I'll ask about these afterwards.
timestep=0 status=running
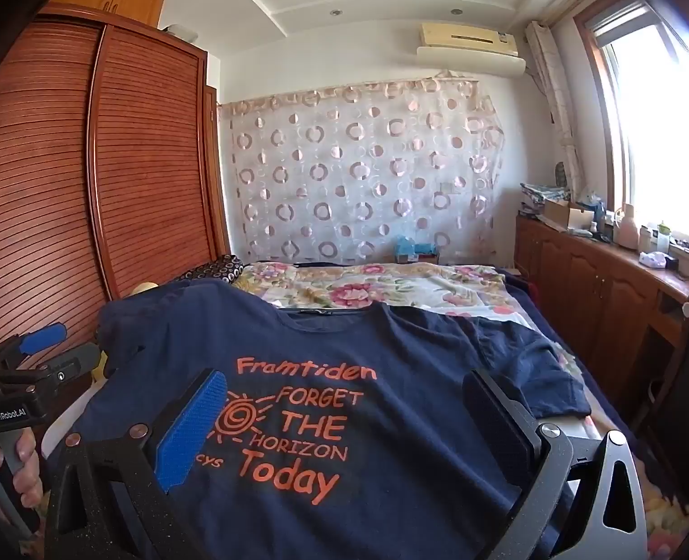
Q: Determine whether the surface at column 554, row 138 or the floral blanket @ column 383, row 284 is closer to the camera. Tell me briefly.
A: Going with the floral blanket @ column 383, row 284.
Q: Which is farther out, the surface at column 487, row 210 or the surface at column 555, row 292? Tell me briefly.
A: It's the surface at column 487, row 210.
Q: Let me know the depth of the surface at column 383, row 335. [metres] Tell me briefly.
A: I'd estimate 0.40m.
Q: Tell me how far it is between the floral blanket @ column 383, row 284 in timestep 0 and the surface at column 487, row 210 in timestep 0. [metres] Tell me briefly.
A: The distance is about 1.22m.
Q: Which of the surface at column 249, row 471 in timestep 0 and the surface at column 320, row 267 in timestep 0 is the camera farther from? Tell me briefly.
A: Looks like the surface at column 320, row 267 in timestep 0.
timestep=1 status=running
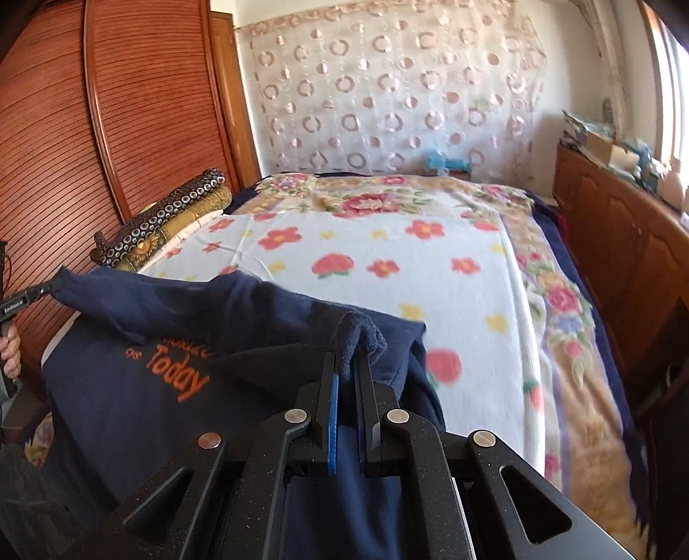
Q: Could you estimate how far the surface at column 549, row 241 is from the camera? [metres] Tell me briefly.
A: It's 0.79m away.
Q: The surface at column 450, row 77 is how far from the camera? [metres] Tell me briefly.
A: Depth: 1.44m.
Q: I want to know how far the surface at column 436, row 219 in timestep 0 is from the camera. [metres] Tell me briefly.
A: 2.02m or so.
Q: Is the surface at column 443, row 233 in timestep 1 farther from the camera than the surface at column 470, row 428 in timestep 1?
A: yes
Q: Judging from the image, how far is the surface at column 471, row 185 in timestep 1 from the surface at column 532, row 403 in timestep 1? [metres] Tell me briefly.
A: It comes to 1.30m.
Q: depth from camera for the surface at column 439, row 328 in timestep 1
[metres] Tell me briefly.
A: 0.22m from the camera.
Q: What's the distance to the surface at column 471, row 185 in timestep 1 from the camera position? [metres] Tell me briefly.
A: Estimated at 1.22m.
